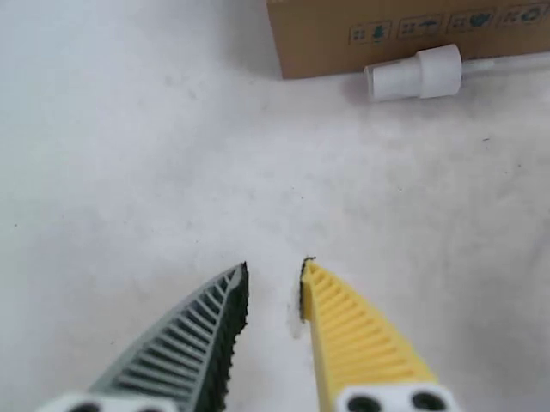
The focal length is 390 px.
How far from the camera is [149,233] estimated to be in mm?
195

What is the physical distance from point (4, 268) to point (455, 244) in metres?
0.220

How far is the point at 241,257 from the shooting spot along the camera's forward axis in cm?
18.4

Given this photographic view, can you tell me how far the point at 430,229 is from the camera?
0.579 ft

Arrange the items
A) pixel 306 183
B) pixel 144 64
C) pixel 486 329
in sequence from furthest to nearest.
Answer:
pixel 144 64 → pixel 306 183 → pixel 486 329

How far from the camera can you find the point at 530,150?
0.603 feet

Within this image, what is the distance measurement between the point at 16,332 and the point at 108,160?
96 mm

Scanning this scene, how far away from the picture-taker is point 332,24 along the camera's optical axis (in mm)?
177

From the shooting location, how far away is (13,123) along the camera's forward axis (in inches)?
9.21

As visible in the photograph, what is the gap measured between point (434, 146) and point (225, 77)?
0.396ft

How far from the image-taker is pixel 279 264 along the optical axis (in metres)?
0.180

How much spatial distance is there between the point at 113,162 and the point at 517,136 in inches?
8.17

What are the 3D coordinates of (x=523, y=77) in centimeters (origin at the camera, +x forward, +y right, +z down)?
(19.8, 12.6, -6.6)

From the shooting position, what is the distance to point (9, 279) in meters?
0.196

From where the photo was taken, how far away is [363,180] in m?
0.189

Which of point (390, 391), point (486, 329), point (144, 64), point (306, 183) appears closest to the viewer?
point (390, 391)

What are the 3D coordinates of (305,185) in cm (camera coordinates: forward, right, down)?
(19.2, 1.5, -1.1)

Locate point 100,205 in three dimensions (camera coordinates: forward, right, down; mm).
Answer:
(205, -92, -1)

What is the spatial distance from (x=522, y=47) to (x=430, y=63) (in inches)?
2.20

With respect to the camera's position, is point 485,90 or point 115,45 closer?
point 485,90

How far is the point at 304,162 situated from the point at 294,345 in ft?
0.288

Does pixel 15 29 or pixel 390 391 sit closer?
pixel 390 391

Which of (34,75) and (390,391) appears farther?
(34,75)
